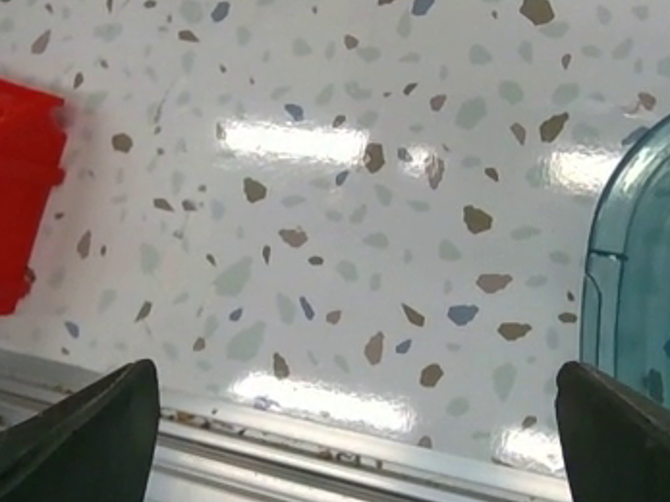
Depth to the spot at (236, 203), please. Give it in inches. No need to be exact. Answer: About 20 inches
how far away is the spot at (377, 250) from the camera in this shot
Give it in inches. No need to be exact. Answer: About 19 inches
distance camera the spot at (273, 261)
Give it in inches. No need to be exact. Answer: About 20 inches
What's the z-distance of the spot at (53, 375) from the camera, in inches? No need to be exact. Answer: About 22 inches
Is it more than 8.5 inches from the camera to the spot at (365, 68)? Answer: Yes
